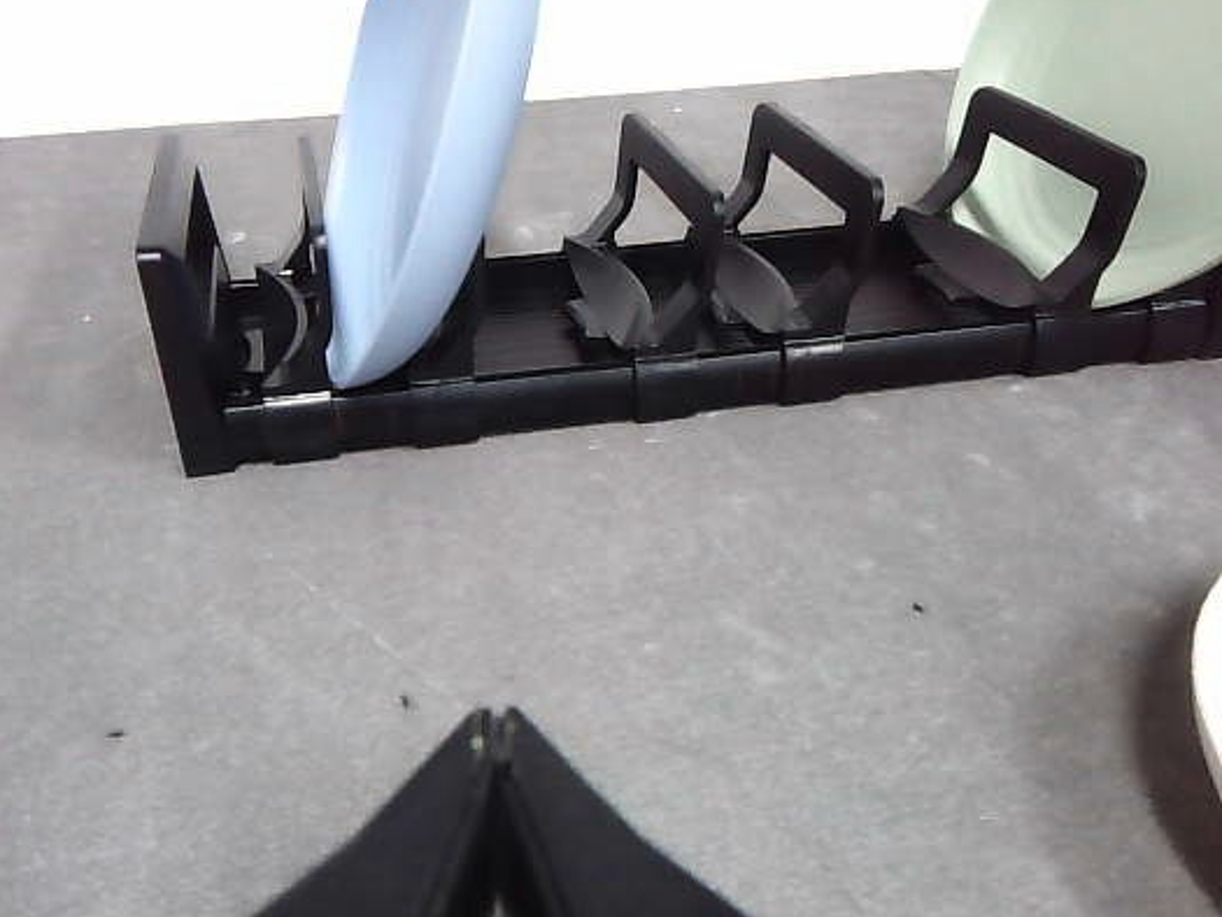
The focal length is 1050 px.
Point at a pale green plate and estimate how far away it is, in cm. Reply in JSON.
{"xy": [1116, 50], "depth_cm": 42.6}
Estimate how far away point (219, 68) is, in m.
0.661
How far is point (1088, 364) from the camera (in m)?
0.406
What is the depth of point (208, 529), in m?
0.336
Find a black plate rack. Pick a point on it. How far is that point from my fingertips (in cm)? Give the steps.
Where the fingertips would meet: pixel (494, 743), depth ≈ 13.3 cm
Black plate rack: pixel (594, 331), depth ≈ 41.3 cm
Ahead = object depth − fingertip depth = 41.3 − 13.3 = 28.0 cm
Right of the fingertips ≈ 3.9 cm
Down from the fingertips ≈ -10.5 cm
Total distance = √(ahead² + right² + down²) = √(28.0² + 3.9² + (-10.5)²) = 30.2 cm
